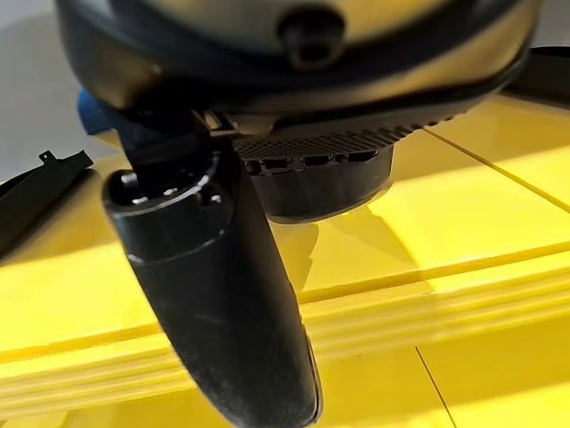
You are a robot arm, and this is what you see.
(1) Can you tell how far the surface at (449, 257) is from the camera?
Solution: 13.1 centimetres
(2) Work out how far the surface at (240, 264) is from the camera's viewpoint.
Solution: 6.0 centimetres
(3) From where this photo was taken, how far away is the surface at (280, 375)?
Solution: 7.0 centimetres
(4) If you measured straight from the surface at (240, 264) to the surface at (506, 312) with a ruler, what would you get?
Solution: 13.5 centimetres
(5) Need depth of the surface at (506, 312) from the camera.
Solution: 12.7 centimetres
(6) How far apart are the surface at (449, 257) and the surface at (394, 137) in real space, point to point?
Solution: 8.7 centimetres
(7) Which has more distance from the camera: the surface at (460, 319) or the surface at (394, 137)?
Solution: The surface at (460, 319)
